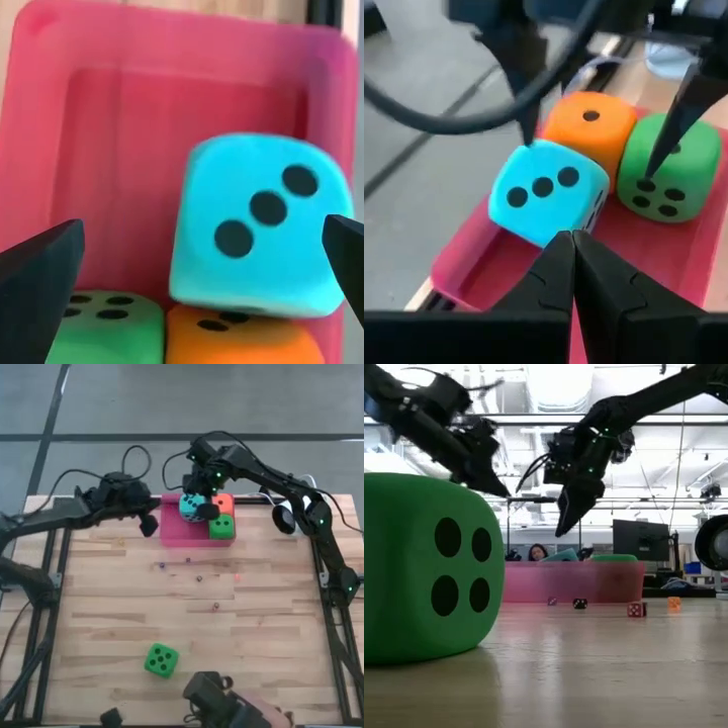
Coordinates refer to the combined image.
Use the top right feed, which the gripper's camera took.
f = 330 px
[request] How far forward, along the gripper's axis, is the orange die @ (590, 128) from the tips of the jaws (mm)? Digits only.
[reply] 210
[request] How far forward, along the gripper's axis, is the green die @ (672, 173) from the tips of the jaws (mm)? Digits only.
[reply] 165
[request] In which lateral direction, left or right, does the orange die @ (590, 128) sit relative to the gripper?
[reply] right
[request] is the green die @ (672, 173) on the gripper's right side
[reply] yes
